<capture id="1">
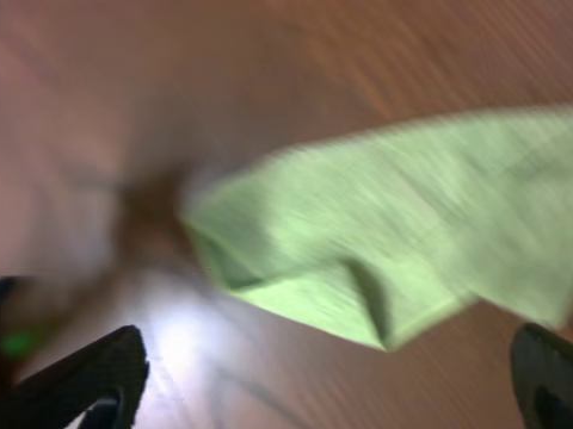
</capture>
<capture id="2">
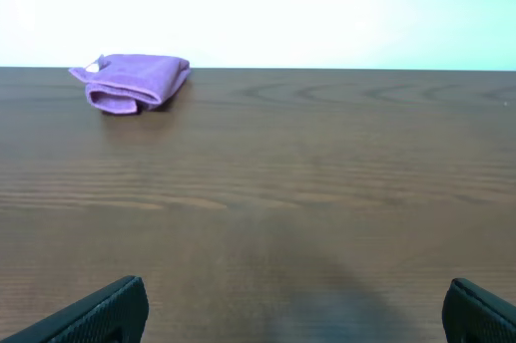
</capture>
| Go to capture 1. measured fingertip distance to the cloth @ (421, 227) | 21.1 cm |
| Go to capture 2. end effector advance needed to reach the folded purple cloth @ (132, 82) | 37.7 cm |
